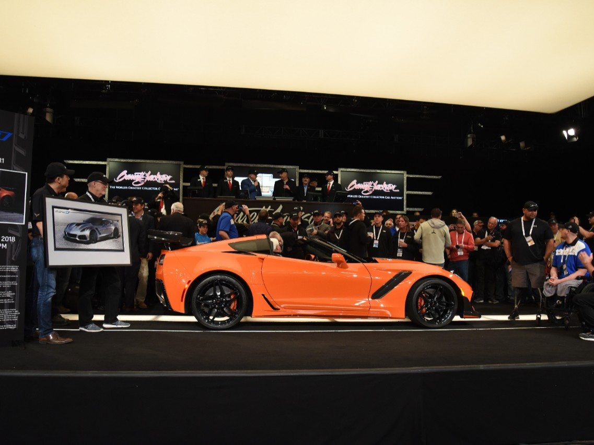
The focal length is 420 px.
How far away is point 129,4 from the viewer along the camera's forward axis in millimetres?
6796

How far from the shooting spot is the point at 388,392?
234cm

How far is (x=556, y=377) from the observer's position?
252cm

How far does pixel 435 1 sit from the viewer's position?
6.59 metres

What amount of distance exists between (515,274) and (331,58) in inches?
217

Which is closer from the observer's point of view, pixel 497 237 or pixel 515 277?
pixel 515 277

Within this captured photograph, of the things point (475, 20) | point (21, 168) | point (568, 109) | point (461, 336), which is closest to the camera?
point (21, 168)

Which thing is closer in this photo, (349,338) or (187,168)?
(349,338)

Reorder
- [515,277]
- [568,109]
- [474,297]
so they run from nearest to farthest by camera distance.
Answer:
[515,277]
[474,297]
[568,109]

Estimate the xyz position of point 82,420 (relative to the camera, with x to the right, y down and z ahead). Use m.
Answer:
(-1.09, 1.01, 2.14)

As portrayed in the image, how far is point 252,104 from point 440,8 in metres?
6.63

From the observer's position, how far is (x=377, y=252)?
26.6 ft

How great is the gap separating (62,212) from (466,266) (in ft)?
19.8

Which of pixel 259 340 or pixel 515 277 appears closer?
pixel 259 340

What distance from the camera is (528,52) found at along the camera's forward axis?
8.16 m

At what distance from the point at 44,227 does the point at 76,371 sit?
6.83ft

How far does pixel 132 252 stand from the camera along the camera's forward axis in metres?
5.91

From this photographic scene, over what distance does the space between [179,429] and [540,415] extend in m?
2.07

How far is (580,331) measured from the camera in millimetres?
5103

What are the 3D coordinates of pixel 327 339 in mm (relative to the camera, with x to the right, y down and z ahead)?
(318, 1216, 4371)

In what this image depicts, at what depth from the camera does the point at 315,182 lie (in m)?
11.1

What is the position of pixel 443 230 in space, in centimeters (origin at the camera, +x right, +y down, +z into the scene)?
(232, 12, 671)

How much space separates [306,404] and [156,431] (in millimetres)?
784
